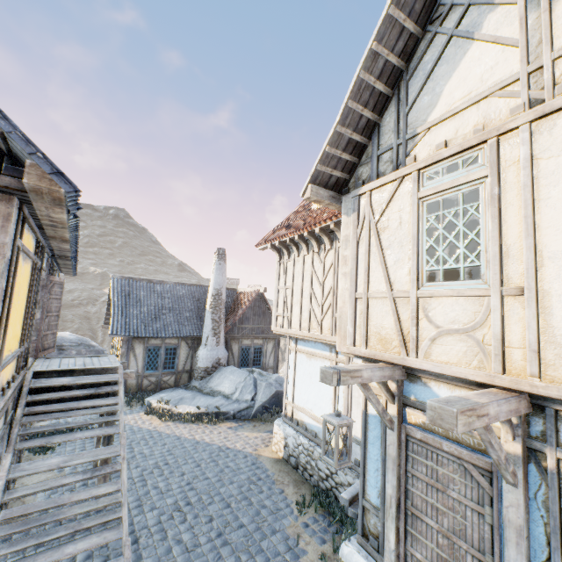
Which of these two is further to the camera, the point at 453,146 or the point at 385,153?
the point at 385,153

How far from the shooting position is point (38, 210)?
3.86 m

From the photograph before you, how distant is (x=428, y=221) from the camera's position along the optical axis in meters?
3.97

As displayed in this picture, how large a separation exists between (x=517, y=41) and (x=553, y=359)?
376 cm

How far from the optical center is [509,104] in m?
3.46

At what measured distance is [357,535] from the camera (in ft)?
15.1

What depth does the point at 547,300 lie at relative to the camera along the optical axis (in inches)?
110

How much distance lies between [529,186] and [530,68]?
152 cm

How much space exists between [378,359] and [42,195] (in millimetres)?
4971

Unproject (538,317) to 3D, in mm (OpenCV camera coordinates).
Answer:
(2605, 368, 2840)

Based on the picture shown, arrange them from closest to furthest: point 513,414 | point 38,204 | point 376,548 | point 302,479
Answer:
1. point 513,414
2. point 38,204
3. point 376,548
4. point 302,479

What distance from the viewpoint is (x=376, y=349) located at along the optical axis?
14.8ft

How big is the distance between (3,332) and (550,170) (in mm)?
6973

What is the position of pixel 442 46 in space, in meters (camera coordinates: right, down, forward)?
(2.46, -3.59, 4.29)

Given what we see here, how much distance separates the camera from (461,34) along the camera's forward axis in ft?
13.3

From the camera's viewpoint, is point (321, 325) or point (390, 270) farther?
point (321, 325)

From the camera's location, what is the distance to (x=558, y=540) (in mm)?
2668

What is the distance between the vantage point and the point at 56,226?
15.4ft

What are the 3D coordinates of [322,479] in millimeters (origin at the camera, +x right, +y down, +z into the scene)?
(1095, 5200, 7379)

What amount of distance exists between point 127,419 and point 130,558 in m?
8.14

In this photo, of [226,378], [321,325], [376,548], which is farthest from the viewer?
[226,378]

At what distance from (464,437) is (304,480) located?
19.8ft

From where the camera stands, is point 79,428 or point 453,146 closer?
point 453,146
